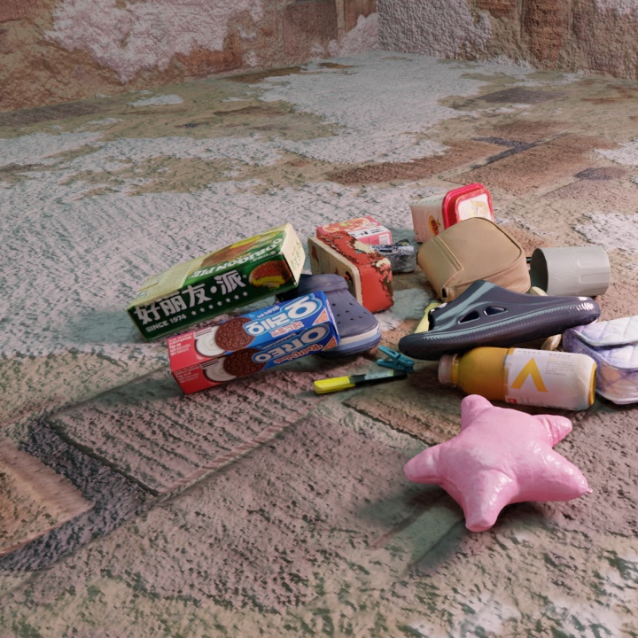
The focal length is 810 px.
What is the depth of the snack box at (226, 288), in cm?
116.2
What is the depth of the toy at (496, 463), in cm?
82.5
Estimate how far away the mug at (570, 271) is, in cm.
128.3
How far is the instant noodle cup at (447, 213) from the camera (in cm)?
146.8
